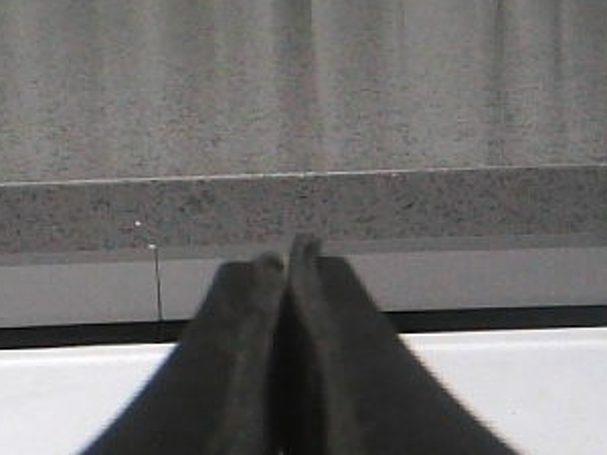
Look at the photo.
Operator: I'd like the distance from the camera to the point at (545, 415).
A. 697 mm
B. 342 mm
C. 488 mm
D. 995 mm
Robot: C
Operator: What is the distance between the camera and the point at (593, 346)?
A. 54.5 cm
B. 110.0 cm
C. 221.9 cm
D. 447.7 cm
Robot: A
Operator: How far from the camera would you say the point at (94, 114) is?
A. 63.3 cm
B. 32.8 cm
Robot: A
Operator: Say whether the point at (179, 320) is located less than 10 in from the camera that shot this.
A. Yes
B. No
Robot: B
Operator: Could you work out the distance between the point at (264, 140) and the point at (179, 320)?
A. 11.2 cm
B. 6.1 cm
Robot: A
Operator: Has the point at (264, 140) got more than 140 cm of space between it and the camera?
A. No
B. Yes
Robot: A
